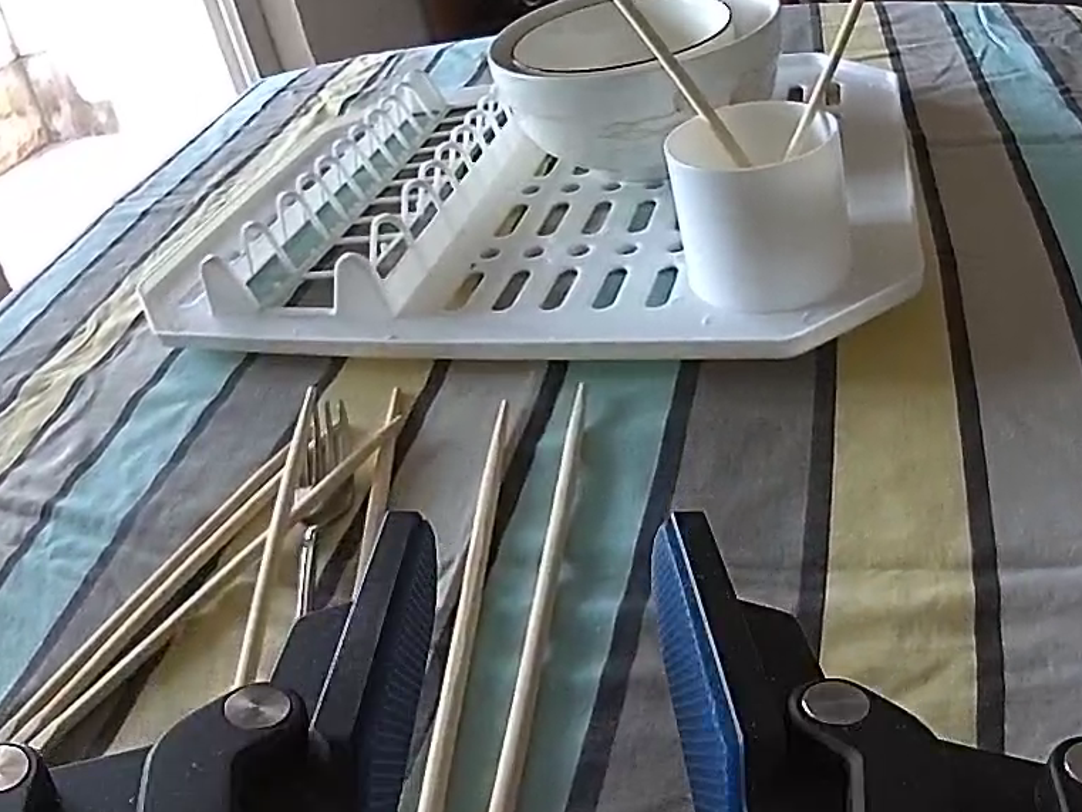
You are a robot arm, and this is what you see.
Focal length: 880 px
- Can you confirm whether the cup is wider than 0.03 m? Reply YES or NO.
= YES
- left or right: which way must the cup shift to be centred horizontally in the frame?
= left
